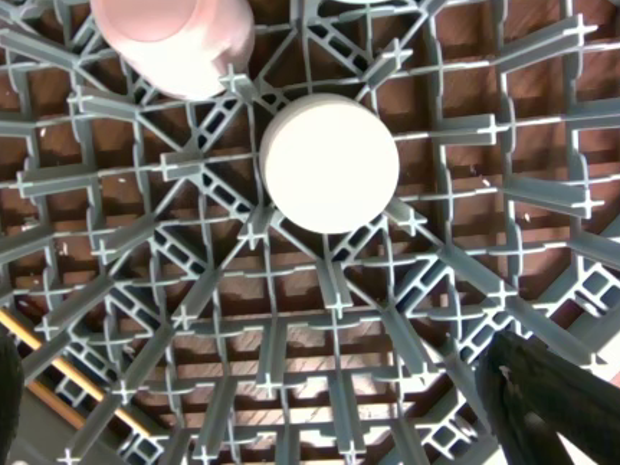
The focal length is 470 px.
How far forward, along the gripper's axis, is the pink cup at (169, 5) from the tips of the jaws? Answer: approx. 13.8 centimeters
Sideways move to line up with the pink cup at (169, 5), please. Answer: 3.2 centimeters to the left
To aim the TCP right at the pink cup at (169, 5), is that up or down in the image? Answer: up
